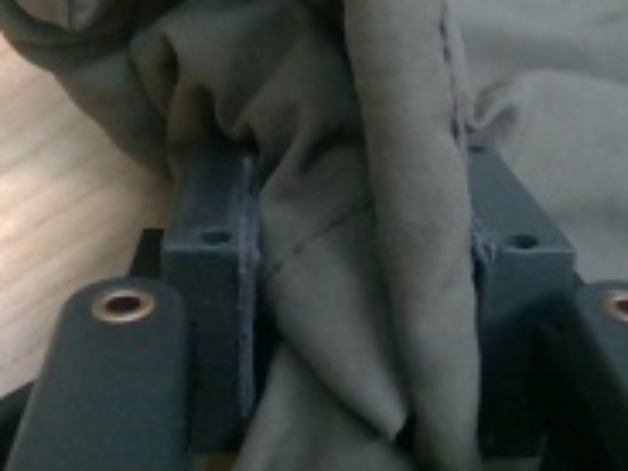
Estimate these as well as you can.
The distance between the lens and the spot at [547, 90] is 0.12 m.
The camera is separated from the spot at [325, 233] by 0.08 m.
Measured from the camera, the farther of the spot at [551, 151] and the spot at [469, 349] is the spot at [551, 151].
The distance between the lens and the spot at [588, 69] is 0.13 m.
